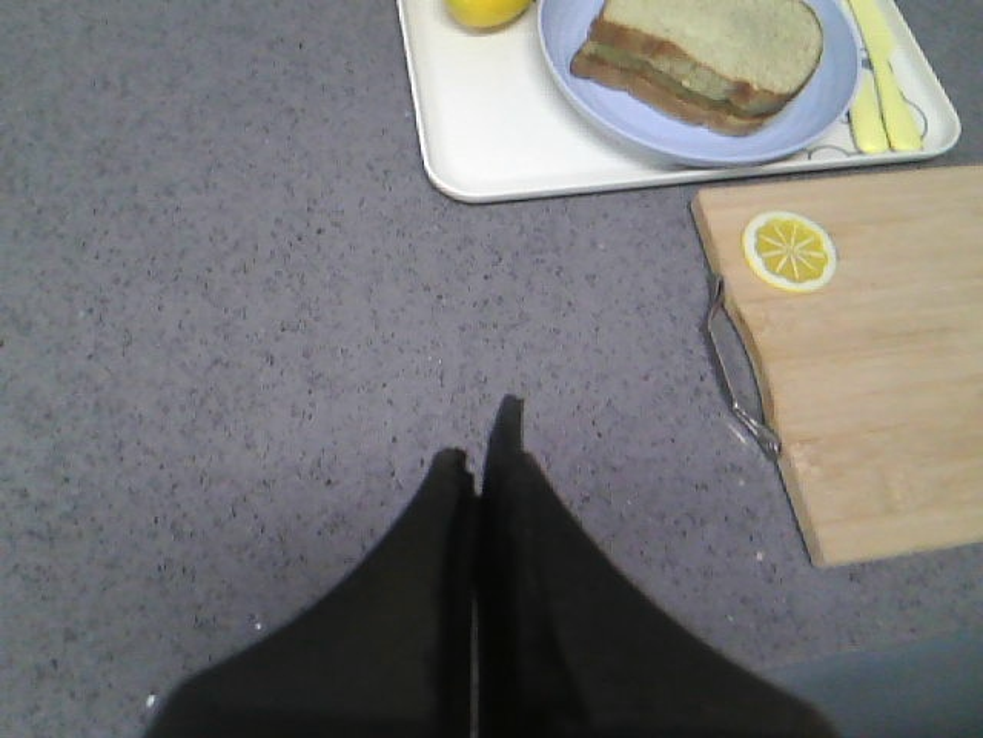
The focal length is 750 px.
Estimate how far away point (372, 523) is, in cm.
38.9
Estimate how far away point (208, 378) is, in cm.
41.8
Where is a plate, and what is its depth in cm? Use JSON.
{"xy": [625, 119], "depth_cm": 52.0}
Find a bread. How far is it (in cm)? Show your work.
Location: (722, 65)
Opposite edges: (572, 67), (814, 67)
Apparent size = 814 - 572 = 242 px
True size ≈ 15.7 cm
Depth = focal length * true size / apparent size = 750 * 15.7 / 242 = 48.7 cm
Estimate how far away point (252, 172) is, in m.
0.482
